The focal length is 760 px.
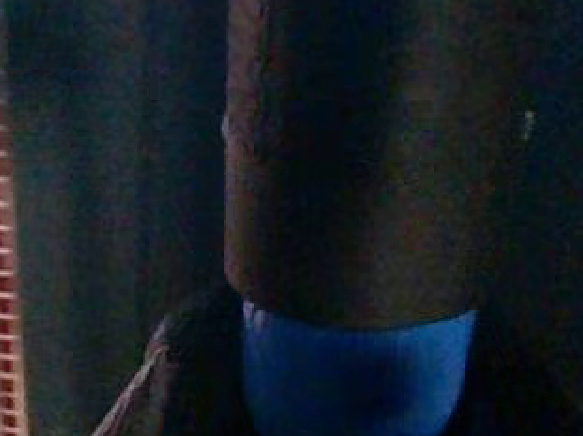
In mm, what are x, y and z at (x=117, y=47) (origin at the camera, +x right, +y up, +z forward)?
(-116, 112, 511)

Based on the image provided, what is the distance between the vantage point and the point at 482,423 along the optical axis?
67mm

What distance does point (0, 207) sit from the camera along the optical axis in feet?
1.749

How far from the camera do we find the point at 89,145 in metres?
0.532

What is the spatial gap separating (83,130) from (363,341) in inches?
19.51

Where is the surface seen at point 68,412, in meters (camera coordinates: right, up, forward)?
(-0.185, -0.161, 0.617)

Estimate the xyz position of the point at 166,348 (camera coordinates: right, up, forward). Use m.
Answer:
(-0.012, -0.012, 0.072)

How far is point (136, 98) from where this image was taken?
527mm

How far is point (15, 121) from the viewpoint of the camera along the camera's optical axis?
50.6 centimetres

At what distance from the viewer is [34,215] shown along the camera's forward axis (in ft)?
1.770

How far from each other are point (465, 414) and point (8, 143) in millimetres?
491

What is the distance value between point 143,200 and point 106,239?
4.3 centimetres

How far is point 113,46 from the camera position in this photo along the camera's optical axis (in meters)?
0.510

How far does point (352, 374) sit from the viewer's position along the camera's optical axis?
0.060m

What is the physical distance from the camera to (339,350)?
60mm
